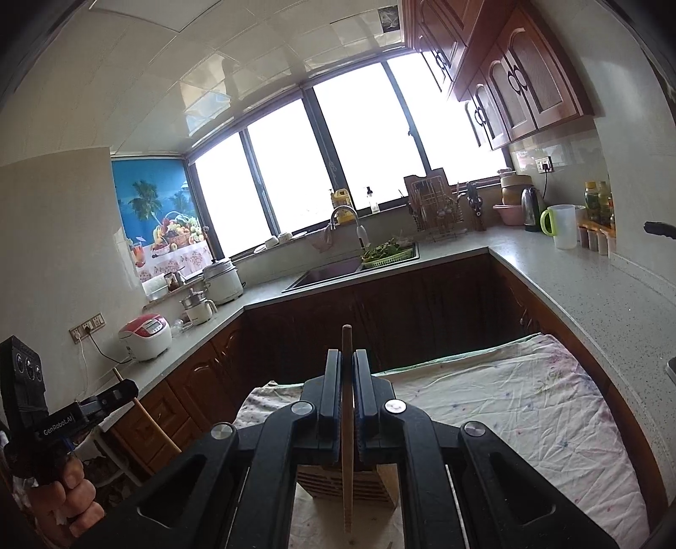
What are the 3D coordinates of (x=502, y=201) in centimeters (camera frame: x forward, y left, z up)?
(130.6, -97.1, 53.7)

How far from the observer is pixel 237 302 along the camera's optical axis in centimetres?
172.9

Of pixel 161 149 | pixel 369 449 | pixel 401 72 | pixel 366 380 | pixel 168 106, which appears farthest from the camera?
pixel 161 149

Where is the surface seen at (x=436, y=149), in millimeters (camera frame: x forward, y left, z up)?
(1615, -680, 1025)

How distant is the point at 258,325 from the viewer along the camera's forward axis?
1.569m

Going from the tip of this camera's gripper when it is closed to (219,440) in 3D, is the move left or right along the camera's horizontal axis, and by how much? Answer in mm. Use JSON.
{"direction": "left", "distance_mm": 36}

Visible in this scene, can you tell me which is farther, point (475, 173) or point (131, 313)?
point (475, 173)

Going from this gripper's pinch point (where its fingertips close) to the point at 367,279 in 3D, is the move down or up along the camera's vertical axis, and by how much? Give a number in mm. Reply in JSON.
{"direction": "up", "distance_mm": 86}

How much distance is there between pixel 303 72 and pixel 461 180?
4.846 ft

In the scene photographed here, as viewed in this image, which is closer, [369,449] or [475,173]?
[369,449]

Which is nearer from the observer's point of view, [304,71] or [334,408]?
[334,408]

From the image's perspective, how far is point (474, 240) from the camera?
4.011 feet

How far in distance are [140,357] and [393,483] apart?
4.565 ft

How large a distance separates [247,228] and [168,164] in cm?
104.6

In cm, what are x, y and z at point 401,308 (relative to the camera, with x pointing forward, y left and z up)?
(130.5, -29.4, -9.4)

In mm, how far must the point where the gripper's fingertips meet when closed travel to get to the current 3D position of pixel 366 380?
37

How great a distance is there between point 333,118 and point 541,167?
153.1cm

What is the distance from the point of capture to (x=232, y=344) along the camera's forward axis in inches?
54.48

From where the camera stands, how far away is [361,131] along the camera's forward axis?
1.705m

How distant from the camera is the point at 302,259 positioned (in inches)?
76.81

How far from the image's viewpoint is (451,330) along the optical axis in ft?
4.199

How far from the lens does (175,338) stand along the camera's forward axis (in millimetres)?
1301

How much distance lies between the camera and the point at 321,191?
1946 millimetres

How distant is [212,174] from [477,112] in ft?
7.448

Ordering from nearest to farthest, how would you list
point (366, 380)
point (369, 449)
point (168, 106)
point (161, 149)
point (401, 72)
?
1. point (369, 449)
2. point (366, 380)
3. point (168, 106)
4. point (401, 72)
5. point (161, 149)

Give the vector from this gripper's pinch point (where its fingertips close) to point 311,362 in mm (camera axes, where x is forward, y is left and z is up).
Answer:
(1447, 203, -418)

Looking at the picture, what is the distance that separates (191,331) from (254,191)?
131.8 centimetres
